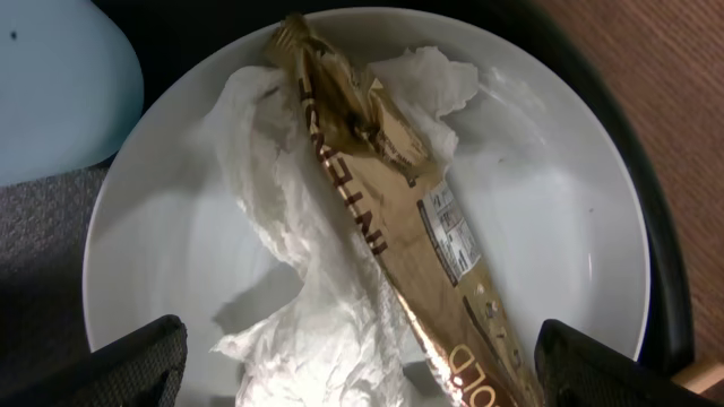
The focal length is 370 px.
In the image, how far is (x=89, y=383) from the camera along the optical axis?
0.063m

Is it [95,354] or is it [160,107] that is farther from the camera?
[160,107]

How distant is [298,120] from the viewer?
0.354 feet

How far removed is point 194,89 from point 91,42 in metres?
0.029

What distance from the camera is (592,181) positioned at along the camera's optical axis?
0.122 meters

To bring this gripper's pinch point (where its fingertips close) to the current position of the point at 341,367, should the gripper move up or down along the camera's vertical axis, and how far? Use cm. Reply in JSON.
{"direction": "down", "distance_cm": 1.7}

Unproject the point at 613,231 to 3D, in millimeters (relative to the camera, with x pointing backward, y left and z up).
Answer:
(-124, -86, -10)

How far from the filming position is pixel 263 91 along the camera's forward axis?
110mm

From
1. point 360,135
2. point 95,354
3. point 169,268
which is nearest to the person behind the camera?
point 95,354

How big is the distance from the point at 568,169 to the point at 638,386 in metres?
0.080

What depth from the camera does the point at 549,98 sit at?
117mm

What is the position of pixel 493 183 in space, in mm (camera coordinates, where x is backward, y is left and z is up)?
(-136, -50, 7)

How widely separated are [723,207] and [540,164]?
91mm

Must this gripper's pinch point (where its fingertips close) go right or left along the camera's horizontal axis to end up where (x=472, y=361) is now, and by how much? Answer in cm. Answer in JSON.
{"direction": "right", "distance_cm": 3.4}

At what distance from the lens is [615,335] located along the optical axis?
0.127 m

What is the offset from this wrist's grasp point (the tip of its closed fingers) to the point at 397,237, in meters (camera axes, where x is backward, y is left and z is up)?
(-0.010, -0.011, 0.025)

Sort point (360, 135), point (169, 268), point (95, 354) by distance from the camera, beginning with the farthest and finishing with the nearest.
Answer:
point (169, 268), point (360, 135), point (95, 354)

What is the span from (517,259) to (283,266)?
8.9cm

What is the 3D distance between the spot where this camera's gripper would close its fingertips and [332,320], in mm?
21

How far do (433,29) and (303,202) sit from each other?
6.7cm

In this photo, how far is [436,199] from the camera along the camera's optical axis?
0.380 ft

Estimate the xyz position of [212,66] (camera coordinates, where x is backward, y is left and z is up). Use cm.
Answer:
(-11.8, 4.7, 4.4)

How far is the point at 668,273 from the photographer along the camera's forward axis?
12.6 centimetres

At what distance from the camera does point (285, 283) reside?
14.1 centimetres

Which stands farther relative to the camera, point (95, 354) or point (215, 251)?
point (215, 251)

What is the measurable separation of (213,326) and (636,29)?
0.201 metres
